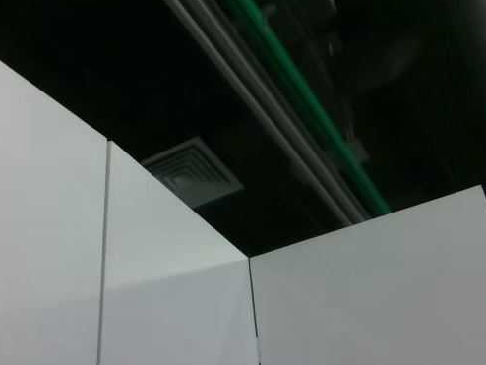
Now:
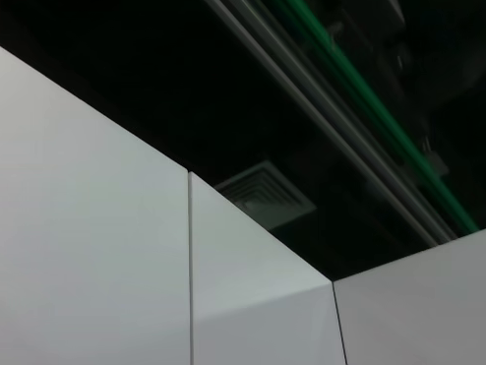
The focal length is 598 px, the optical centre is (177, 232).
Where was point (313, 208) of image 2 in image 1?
[240, 187]
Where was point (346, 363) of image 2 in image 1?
[257, 336]
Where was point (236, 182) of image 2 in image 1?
[166, 157]
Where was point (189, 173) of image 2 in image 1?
[108, 142]
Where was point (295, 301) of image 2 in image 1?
[210, 275]
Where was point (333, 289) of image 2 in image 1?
[248, 265]
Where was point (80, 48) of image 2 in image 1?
[8, 7]
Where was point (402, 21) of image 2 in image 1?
[334, 7]
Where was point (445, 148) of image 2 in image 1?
[367, 135]
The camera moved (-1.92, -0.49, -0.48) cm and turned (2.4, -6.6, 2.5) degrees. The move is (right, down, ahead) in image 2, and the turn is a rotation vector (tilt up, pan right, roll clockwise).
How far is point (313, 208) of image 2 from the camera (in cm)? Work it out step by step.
Match in image 1: (240, 187)
Lens distortion: small
Without the rotation = (240, 187) rotated by (-2.4, 6.6, -2.5) degrees = (309, 207)
Disparity in x = 309 - 313 = -4 px, too small to triangulate
Estimated depth ≈ 380.2 cm
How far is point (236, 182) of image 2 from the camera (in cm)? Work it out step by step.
Match in image 1: (166, 157)
Lens distortion: small
Without the rotation = (166, 157) rotated by (-2.4, 6.6, -2.5) degrees = (232, 181)
Disparity in x = 232 - 236 = -4 px, too small to triangulate
Estimated depth ≈ 347.5 cm
